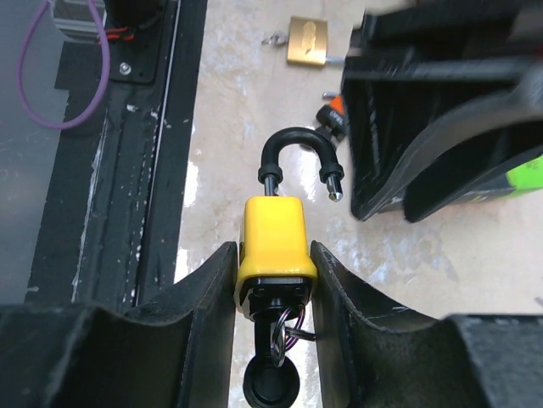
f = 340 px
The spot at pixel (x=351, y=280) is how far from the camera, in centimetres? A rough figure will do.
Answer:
About 10 cm.
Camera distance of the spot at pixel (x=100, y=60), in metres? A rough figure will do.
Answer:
About 0.41 m.
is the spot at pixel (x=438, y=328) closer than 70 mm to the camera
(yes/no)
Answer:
Yes.
